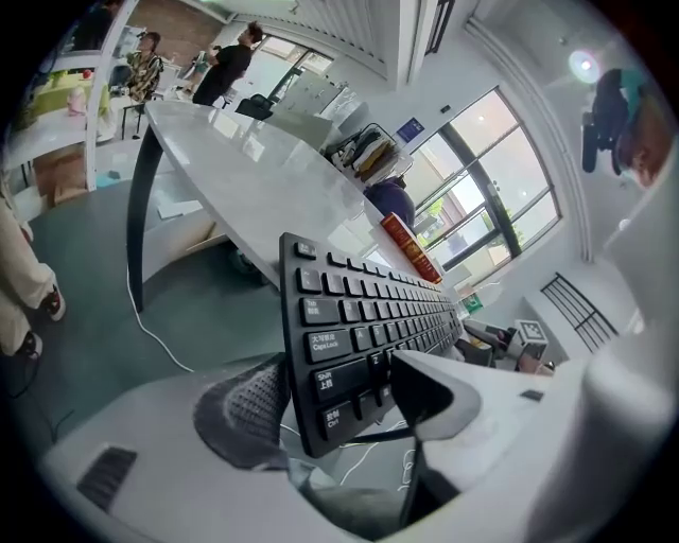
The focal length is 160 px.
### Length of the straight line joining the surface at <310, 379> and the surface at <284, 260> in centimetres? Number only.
7.8

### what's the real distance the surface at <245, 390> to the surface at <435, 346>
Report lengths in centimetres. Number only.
19.5

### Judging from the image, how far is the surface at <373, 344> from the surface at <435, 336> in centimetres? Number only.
11.4

